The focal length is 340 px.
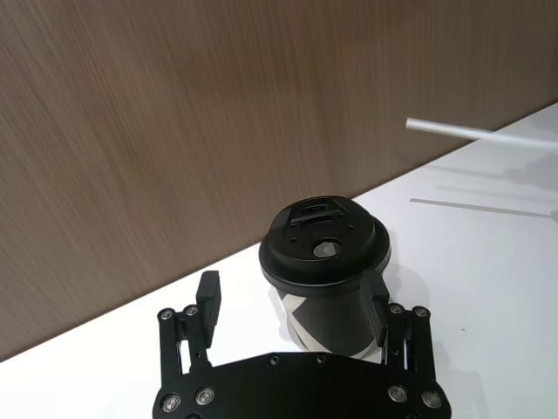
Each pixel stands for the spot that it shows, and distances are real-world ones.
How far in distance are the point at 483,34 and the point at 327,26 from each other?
0.825ft

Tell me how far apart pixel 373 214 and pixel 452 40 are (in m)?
0.26

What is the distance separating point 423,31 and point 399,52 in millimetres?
41

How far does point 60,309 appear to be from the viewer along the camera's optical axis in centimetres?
35.0

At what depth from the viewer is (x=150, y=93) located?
0.31m

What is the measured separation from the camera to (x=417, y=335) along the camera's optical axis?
136mm

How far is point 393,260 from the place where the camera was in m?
0.32

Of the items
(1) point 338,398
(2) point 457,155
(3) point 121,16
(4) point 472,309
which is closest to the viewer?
(1) point 338,398

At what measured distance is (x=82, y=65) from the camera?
278 millimetres

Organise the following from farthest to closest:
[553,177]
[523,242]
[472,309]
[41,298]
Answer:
[553,177]
[41,298]
[523,242]
[472,309]

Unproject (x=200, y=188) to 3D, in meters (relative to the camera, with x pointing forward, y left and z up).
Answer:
(0.367, 0.083, 0.025)

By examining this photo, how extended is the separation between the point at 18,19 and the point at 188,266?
0.873 ft

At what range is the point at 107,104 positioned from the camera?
0.30 meters

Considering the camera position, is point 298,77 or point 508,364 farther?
point 298,77

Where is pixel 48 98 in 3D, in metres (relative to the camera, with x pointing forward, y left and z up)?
(0.277, 0.187, 0.092)

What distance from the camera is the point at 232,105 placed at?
347mm

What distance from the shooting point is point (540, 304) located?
0.25 meters

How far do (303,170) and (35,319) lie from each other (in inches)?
12.88

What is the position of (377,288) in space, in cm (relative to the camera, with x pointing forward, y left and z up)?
(16.1, -4.6, -3.6)

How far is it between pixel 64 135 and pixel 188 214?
136 mm

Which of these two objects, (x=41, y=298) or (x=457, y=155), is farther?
(x=457, y=155)

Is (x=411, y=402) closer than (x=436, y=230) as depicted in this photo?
Yes

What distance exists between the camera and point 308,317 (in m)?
0.23
